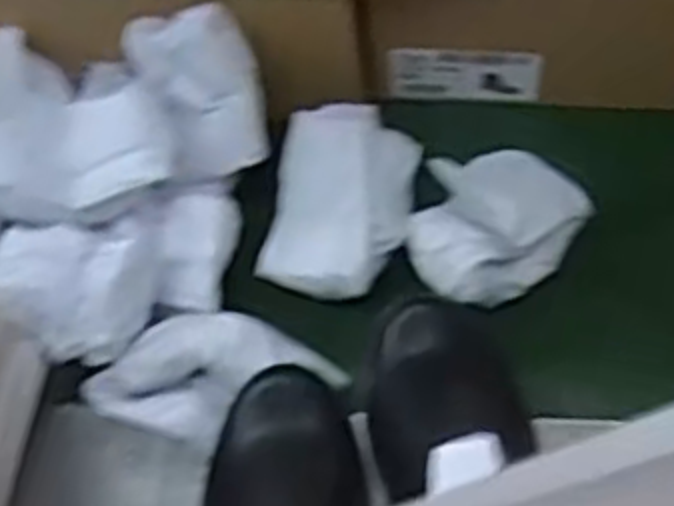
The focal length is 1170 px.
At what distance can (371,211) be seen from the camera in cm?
71.9

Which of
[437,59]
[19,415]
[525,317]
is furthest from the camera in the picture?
[437,59]

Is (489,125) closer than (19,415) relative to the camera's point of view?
No

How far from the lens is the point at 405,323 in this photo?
669mm

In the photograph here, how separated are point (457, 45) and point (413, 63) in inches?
1.29

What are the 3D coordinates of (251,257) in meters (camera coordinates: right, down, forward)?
(-0.053, 0.003, 0.747)

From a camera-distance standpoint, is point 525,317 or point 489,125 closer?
point 525,317

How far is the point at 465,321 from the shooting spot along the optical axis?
0.730m

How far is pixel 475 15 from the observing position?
0.778 metres

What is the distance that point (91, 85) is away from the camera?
2.595 ft

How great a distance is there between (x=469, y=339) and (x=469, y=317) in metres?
0.015

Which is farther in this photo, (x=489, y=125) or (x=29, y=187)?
(x=489, y=125)

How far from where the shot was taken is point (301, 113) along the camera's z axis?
75.8 cm

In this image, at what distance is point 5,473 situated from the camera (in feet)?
2.141

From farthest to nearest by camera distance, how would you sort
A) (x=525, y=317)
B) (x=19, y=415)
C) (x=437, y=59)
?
(x=437, y=59) → (x=525, y=317) → (x=19, y=415)

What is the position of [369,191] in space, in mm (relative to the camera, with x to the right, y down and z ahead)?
(20, -38, 721)

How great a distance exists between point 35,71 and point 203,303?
20.6cm

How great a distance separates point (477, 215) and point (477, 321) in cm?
6.8

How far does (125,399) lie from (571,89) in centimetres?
36.7

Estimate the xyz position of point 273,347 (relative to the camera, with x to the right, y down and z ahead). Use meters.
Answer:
(-0.037, 0.055, 0.690)

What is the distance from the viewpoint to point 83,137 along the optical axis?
0.701 meters

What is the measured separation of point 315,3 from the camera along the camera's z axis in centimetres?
73.6

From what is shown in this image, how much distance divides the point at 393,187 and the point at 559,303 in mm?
128
